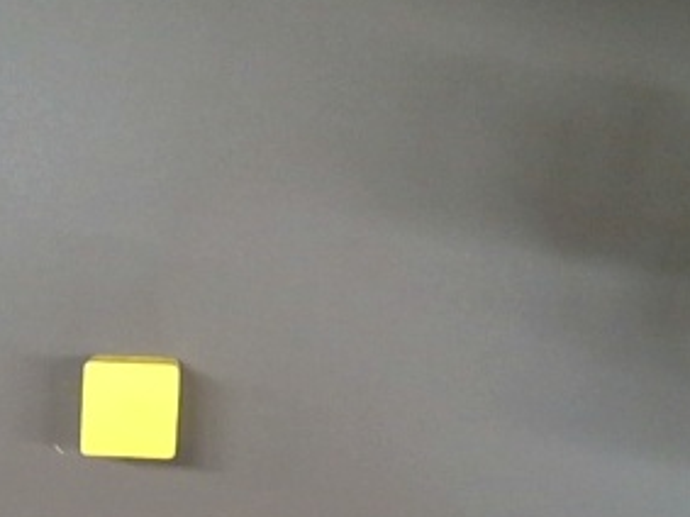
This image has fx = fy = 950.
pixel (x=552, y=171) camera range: 21.9 in.
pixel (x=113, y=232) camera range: 20.5 in.
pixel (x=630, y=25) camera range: 22.3 in.
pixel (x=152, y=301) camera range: 20.5 in.
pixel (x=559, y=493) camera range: 21.7 in.
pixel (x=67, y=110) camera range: 20.4 in.
